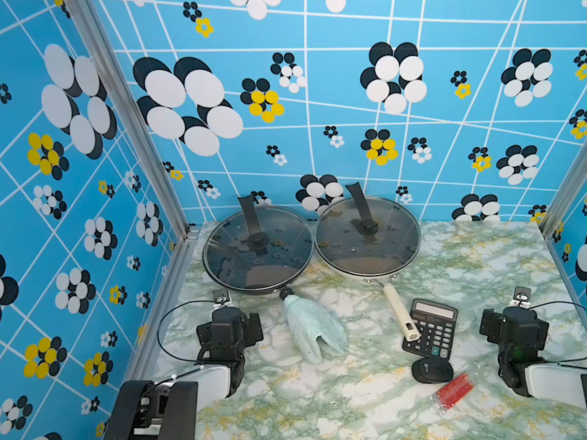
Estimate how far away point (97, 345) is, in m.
0.872
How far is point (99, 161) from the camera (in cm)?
86.0
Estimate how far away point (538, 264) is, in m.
1.141
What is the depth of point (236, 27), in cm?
82.4
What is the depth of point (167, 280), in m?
1.158
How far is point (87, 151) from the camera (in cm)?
82.1
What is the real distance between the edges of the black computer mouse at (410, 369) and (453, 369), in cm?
10.6
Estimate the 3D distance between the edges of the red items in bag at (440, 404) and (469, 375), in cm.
10.0
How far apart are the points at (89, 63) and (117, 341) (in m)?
0.631
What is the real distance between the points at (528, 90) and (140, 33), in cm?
89.9
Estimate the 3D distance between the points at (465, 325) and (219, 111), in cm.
84.2
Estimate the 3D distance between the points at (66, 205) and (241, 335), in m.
0.434
